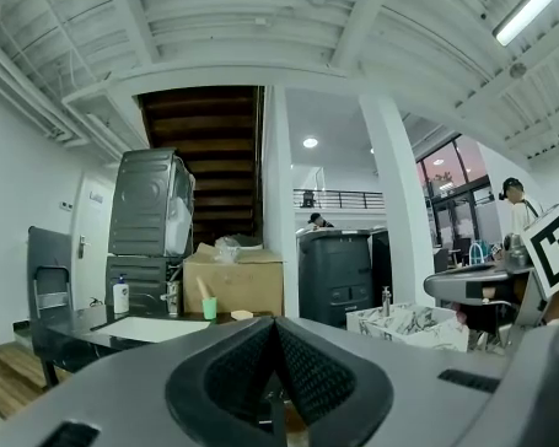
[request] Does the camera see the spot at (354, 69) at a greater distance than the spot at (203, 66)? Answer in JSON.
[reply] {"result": true}
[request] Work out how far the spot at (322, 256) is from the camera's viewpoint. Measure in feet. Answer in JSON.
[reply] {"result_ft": 4.4}
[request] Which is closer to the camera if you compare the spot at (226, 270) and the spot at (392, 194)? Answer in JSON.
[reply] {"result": "spot at (226, 270)"}
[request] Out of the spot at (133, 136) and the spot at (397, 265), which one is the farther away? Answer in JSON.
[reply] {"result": "spot at (133, 136)"}
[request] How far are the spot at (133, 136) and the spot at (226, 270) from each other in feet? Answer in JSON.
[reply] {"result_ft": 8.3}
